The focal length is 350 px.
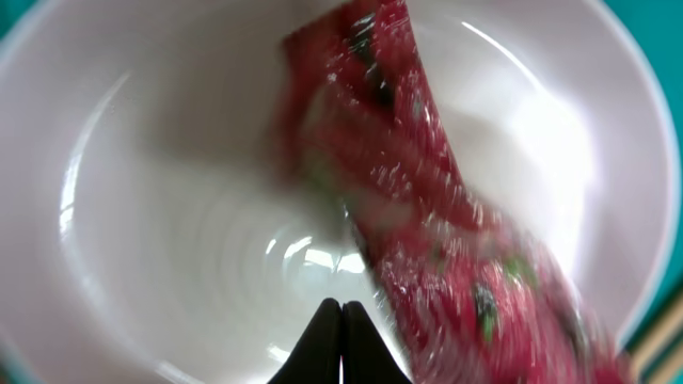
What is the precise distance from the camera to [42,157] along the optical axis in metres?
0.084

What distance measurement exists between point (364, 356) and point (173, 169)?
0.229 feet

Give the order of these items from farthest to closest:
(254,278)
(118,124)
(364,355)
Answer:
(254,278) → (118,124) → (364,355)

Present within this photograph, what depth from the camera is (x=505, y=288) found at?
3.76 inches

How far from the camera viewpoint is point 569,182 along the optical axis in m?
0.107

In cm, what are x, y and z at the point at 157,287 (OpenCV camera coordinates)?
(-6.1, 3.1, 11.3)

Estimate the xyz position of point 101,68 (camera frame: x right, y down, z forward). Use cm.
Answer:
(-5.3, -2.7, 7.5)

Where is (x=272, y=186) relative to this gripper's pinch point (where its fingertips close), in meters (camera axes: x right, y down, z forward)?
(-0.019, -0.036, 0.006)

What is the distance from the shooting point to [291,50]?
0.276 feet

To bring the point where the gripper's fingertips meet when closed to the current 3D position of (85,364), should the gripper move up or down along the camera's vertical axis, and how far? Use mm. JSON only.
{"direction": "down", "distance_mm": 22}

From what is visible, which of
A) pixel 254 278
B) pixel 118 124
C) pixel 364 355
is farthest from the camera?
pixel 254 278

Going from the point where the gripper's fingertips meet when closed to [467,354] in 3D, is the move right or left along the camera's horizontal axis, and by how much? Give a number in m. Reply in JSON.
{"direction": "right", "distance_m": 0.036}

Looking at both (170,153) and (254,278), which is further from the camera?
(254,278)

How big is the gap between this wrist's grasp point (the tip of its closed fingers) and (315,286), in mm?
23

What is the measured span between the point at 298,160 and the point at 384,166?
0.024 meters

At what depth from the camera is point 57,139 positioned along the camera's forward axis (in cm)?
8.3

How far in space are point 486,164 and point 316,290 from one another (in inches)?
2.65

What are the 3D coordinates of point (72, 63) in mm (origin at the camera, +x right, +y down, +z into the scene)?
(-57, -27, 72)

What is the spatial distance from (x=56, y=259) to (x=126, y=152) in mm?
42

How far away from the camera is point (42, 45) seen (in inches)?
2.62

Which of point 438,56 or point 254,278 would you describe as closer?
point 438,56

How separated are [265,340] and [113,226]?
63 millimetres

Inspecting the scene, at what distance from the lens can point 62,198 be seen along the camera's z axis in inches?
3.66

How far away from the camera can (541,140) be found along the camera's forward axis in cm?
10.1

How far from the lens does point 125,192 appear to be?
9.7 cm

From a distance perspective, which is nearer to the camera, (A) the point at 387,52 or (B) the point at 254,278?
(A) the point at 387,52
